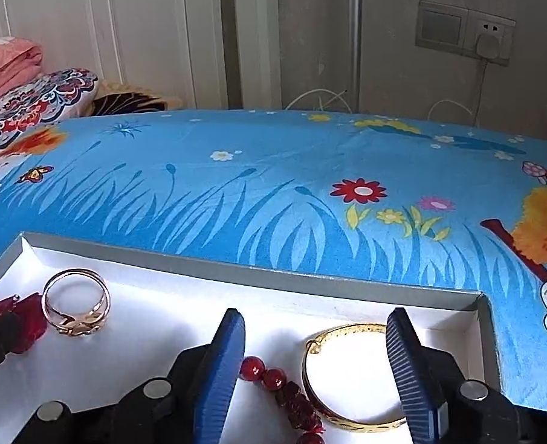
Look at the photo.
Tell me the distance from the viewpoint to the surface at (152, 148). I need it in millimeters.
352 millimeters.
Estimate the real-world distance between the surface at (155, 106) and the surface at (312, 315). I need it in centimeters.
67.6 centimeters.
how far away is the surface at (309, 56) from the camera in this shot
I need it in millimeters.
692 millimeters.
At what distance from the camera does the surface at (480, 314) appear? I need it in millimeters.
151 millimeters.
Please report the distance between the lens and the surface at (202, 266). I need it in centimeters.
19.2 centimeters.
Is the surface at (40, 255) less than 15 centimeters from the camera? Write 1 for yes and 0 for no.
0
